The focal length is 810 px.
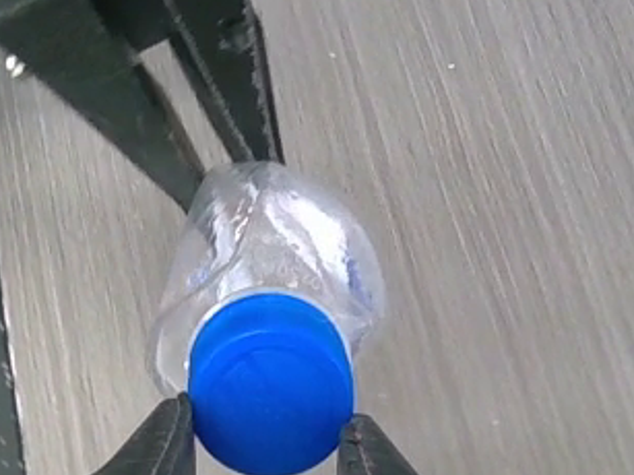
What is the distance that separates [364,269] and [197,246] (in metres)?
0.041

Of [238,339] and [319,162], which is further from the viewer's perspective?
[319,162]

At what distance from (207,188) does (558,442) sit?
0.970 feet

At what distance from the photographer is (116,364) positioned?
0.433 metres

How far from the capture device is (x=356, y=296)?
183 millimetres

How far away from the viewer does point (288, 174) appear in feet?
0.701

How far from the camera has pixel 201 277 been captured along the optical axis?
190 millimetres

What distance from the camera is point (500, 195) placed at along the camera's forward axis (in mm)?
482

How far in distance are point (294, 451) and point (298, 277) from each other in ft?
0.166

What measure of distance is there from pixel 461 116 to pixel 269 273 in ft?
1.118

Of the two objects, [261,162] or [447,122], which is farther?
[447,122]

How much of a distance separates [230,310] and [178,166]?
8.1 centimetres

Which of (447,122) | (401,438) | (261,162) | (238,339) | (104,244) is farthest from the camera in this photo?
(447,122)

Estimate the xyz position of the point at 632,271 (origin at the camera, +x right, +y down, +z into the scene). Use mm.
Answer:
(180, 20, 469)

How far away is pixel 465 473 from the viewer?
1.385ft

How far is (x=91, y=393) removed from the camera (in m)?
0.426

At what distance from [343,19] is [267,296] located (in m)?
0.399

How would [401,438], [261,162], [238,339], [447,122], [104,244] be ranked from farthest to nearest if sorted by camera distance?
[447,122], [104,244], [401,438], [261,162], [238,339]

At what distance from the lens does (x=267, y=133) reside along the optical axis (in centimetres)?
21.8

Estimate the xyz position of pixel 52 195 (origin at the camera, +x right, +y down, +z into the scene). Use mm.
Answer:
(-153, -24, 466)

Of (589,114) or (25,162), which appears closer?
(25,162)

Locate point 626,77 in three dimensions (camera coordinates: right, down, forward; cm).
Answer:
(18.9, -9.7, 51.5)

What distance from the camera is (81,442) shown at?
16.39 inches
